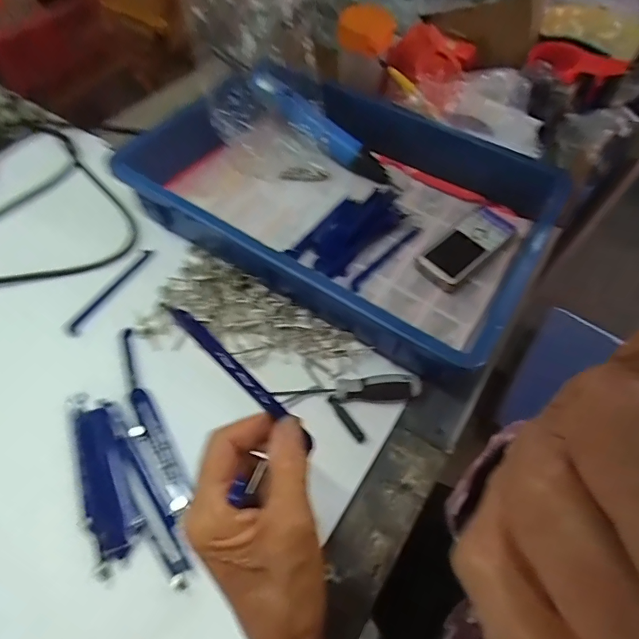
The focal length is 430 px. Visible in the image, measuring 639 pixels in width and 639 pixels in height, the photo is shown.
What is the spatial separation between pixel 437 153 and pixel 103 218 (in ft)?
1.388

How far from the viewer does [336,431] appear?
1.269 ft

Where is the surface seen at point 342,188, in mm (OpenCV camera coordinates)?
(29, -168, 551)

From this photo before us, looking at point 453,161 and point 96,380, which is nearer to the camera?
point 96,380

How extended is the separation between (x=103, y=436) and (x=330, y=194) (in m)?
0.376

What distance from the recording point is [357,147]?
555mm

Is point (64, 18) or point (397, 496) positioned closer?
point (397, 496)

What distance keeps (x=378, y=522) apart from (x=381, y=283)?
0.235m

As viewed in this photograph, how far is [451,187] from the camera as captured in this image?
1.780ft

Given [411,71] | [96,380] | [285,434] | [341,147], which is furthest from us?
[411,71]

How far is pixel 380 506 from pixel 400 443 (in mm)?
56

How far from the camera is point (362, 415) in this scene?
1.293 ft

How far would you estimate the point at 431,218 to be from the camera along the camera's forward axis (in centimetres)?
52.4

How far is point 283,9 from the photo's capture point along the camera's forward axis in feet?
1.518

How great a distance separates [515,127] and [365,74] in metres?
0.226

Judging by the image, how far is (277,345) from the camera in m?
0.425

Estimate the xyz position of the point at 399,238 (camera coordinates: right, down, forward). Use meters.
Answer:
(0.093, -0.095, 0.504)

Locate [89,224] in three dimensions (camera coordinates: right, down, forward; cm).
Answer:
(-26.6, -11.0, 49.9)

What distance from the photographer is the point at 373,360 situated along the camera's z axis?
16.85 inches

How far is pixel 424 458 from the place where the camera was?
379mm

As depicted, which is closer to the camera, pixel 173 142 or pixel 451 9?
pixel 173 142

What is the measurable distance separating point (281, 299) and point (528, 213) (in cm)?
36.2

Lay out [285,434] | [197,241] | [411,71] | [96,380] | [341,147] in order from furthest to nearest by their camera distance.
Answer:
[411,71]
[341,147]
[197,241]
[96,380]
[285,434]
